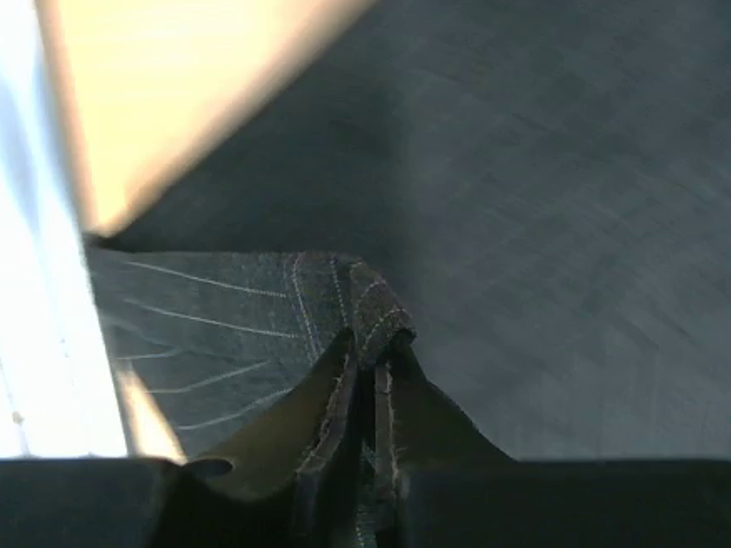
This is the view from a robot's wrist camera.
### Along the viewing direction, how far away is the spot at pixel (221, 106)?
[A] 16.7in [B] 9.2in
[B]

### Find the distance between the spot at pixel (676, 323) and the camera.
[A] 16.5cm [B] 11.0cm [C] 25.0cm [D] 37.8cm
[C]

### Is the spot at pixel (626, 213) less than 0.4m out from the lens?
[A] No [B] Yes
[B]

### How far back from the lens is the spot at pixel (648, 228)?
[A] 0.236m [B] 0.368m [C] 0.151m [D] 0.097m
[A]

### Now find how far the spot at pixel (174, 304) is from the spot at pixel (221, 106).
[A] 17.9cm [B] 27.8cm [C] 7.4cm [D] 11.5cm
[C]

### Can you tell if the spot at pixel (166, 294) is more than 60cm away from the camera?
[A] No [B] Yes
[A]

